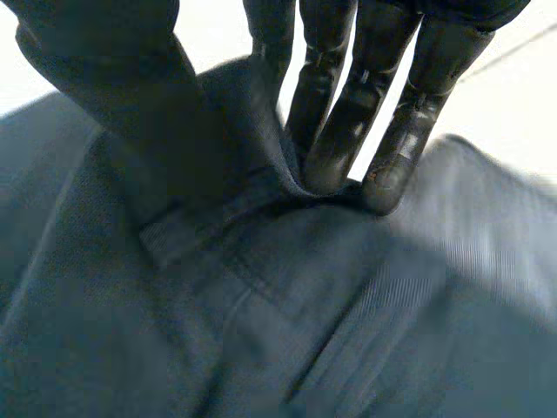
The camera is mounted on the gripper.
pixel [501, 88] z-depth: 73.4 cm
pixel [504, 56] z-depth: 74.7 cm
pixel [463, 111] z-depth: 78.3 cm
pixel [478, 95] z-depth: 77.1 cm
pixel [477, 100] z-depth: 76.8 cm
